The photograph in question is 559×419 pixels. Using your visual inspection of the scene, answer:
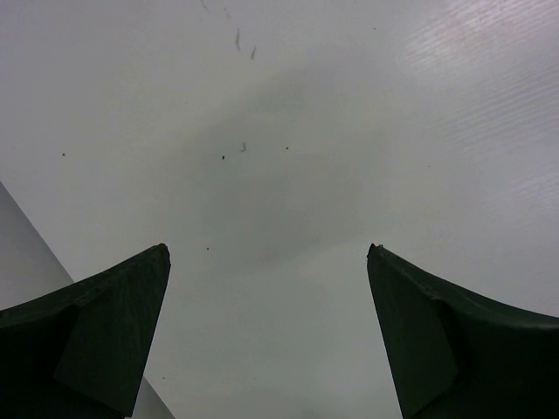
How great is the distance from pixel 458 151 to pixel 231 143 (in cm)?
19.3

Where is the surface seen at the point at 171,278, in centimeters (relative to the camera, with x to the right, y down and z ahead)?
(-13.0, 8.1, 40.0)

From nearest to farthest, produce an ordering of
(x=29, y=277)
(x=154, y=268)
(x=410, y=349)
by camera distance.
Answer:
(x=410, y=349) < (x=154, y=268) < (x=29, y=277)

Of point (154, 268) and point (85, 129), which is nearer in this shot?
point (154, 268)

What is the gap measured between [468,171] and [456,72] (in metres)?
0.08

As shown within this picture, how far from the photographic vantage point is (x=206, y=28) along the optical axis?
28.4cm

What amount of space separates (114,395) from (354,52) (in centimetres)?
26.2

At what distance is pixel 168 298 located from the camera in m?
0.41

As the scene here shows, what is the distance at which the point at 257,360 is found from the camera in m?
0.42

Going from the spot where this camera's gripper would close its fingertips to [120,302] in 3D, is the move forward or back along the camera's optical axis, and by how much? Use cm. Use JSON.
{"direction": "back", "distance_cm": 4.5}

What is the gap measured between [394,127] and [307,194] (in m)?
0.09

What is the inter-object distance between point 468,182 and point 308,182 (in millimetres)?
133

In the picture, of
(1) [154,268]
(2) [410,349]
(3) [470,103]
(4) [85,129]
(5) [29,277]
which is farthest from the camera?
(5) [29,277]

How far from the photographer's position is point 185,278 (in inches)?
15.55

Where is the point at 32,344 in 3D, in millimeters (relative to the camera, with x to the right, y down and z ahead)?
(-50, 27, 68)

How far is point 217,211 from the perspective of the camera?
0.35m

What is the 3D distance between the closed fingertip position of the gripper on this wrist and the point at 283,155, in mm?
174

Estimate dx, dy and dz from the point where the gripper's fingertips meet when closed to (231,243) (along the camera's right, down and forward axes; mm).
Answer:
(-47, 17, 211)

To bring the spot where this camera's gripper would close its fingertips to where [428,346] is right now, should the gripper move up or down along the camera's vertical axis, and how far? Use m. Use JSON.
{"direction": "down", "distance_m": 0.017}

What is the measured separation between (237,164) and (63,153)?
0.20 metres

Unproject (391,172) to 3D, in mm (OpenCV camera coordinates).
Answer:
(92, -32, 290)

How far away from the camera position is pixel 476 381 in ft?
0.22

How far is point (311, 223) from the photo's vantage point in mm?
328

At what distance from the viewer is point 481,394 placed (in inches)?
2.68

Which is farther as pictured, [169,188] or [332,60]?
[169,188]

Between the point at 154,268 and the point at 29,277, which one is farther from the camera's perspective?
the point at 29,277

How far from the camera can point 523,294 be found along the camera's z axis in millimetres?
300
